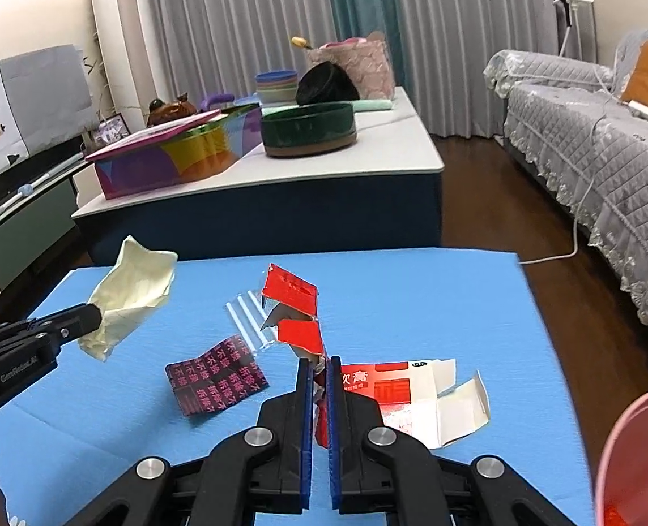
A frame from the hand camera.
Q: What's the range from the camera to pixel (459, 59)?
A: 1.732 m
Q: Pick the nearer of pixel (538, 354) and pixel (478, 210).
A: pixel (538, 354)
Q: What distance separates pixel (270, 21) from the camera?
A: 1.784 m
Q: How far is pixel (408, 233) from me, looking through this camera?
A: 0.410 m
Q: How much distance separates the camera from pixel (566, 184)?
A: 0.896 m
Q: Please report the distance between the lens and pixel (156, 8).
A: 1.687 m
